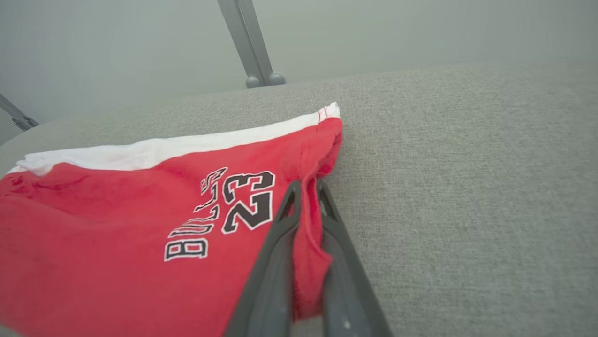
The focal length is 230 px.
The distance from the camera to the point at column 153, row 182 is 18 centimeters.
Between the point at column 407, row 111 and the point at column 499, row 46, the one that comes first in depth is the point at column 407, row 111.
Ranking the point at column 258, row 62 and the point at column 412, row 191 by depth, the farther comes out as the point at column 258, row 62.
The range from the camera to the point at column 274, row 76 is 59 centimeters.
